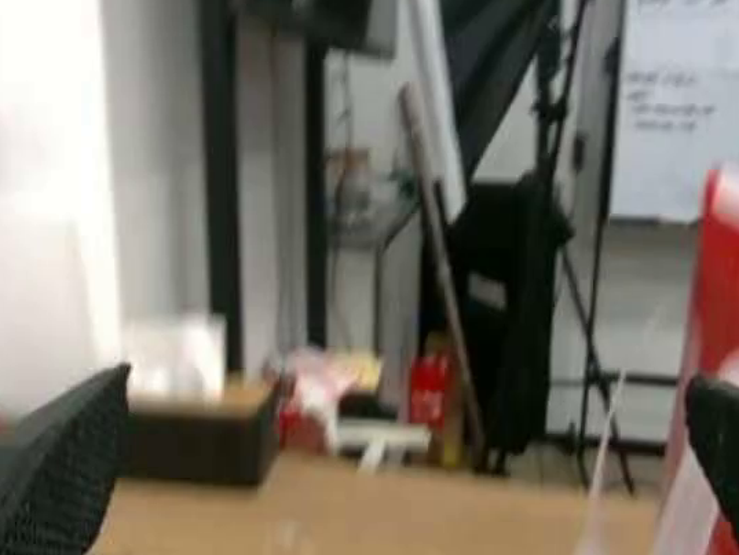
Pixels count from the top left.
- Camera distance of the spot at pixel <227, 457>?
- roughly 73 centimetres
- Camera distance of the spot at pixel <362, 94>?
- roughly 273 centimetres
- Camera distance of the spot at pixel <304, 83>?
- roughly 137 centimetres
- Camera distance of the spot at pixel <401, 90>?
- roughly 270 centimetres
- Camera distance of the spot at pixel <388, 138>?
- roughly 273 centimetres
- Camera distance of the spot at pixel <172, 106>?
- roughly 95 centimetres
